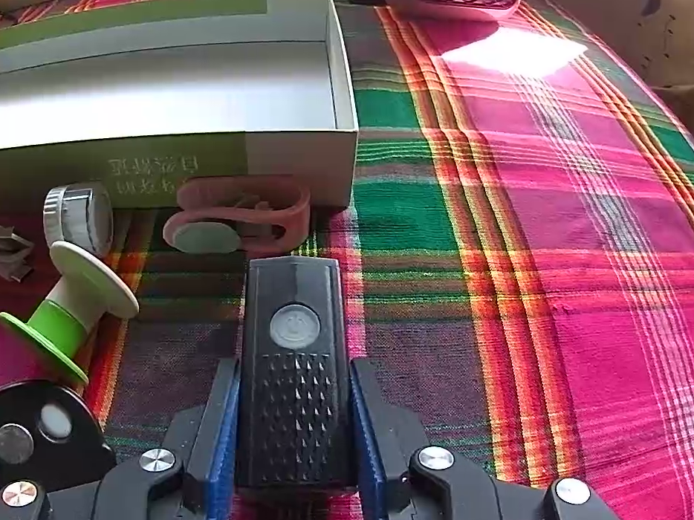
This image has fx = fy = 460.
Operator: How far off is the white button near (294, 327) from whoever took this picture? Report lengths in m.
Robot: 0.114 m.
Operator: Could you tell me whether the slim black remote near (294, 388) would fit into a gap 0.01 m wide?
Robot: No.
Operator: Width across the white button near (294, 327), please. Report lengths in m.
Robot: 0.013 m.
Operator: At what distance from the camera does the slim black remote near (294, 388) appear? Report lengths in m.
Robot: 0.105 m.
